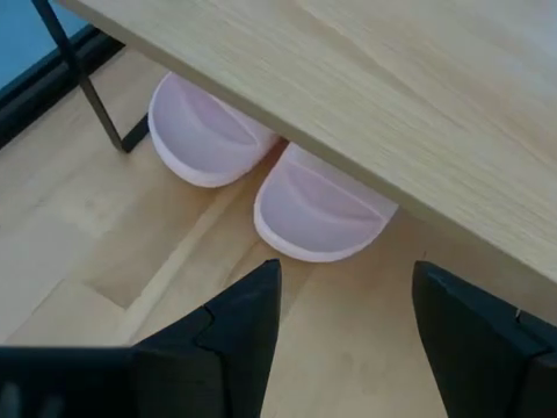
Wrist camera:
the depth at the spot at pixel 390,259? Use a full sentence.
The spot at pixel 390,259 sits 30.5 cm from the camera.

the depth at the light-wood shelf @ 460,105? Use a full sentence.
The light-wood shelf @ 460,105 sits 16.6 cm from the camera.

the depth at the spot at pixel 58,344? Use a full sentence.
The spot at pixel 58,344 sits 24.7 cm from the camera.

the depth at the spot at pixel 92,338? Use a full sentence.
The spot at pixel 92,338 sits 25.1 cm from the camera.

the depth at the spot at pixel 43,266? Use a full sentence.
The spot at pixel 43,266 sits 26.4 cm from the camera.

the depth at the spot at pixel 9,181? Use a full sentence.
The spot at pixel 9,181 sits 28.5 cm from the camera.

